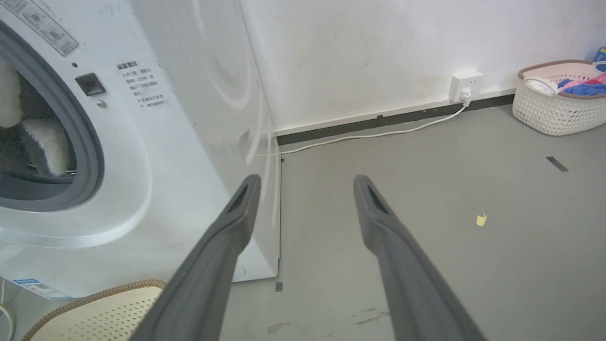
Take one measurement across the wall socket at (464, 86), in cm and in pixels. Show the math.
True span ≈ 10.4 cm
Opposite edges: (450, 86), (482, 86)
Apparent span = 482 - 450 = 32 px
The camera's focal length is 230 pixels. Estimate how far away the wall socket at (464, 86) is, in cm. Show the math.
Depth = focal length * true span / apparent span = 230 * 10.4 / 32 = 74.8 cm
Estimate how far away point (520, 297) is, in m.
0.417
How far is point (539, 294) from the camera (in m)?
0.411
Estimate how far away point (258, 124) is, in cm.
58.1
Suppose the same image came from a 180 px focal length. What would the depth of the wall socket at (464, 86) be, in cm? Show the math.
Depth = focal length * true span / apparent span = 180 * 10.4 / 32 = 58.5 cm
